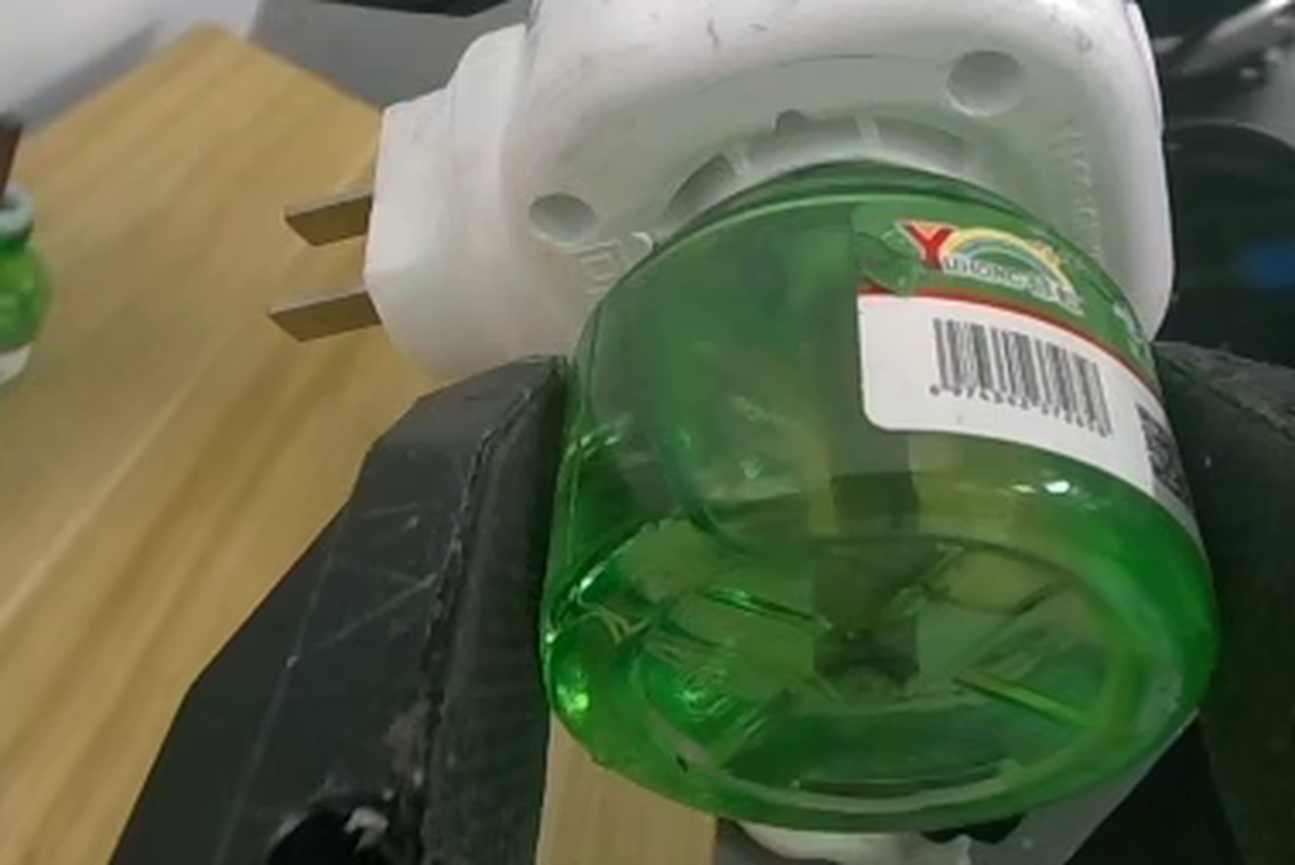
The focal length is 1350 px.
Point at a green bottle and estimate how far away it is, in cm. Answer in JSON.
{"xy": [879, 528], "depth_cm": 7.2}
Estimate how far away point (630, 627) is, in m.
0.080
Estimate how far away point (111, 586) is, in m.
0.333
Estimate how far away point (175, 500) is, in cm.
36.3
